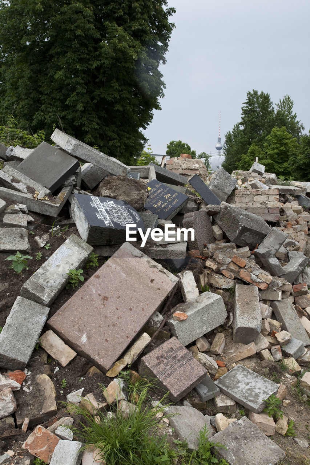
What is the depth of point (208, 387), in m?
3.275
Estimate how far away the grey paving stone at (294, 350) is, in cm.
407.0
